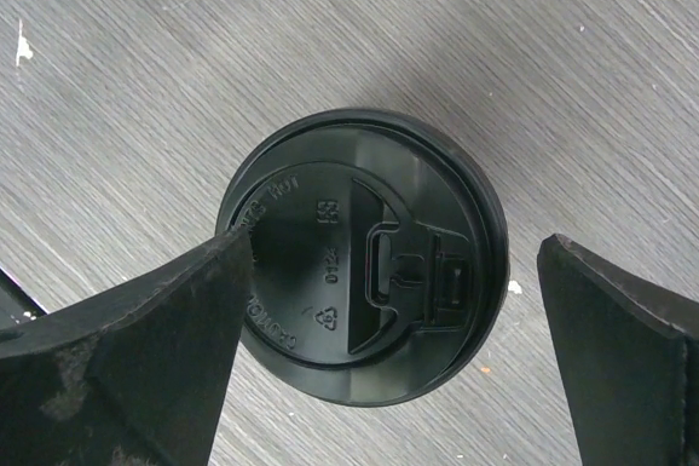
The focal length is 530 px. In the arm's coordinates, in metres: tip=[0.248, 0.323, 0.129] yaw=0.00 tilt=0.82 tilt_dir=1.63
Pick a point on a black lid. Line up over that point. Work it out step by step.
Black lid: pixel (363, 200)
Where the gripper would land: (394, 245)
Error right in the picture ≈ -0.007 m
Error up in the picture ≈ 0.013 m
Picture right, in the arm's axes = (cos(yaw), sin(yaw)) = (cos(0.00), sin(0.00)) = (1.000, 0.000)
Picture up, in the arm's axes = (-sin(yaw), cos(yaw)) = (0.000, 1.000)
Move = error right * picture right + error up * picture up = -0.007 * (1.000, 0.000) + 0.013 * (0.000, 1.000) = (-0.007, 0.013) m
Goal = tip + move = (0.248, 0.323) + (-0.007, 0.013) = (0.241, 0.336) m
Distance to move = sqrt((-0.007)^2 + 0.013^2) = 0.015 m
Lined up to begin with (within 0.02 m)? 0.015 < 0.02, so yes
